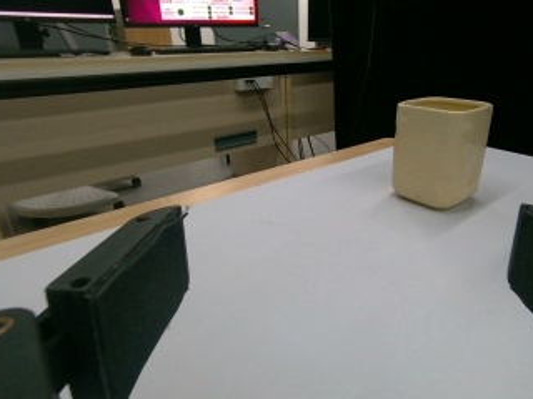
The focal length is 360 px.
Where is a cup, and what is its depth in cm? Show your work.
Pixel: (442, 137)
Opposite edges: (394, 147), (483, 157)
Span in pixels = √((483 - 394)² + (157 - 147)²) = 90 px
Actual span ≈ 9.6 cm
Distance from the camera = focal length · actual span / span in pixels = 360 · 9.6 / 90 = 38.4 cm
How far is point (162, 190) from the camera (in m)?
2.008
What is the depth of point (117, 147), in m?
1.319
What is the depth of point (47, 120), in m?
1.159
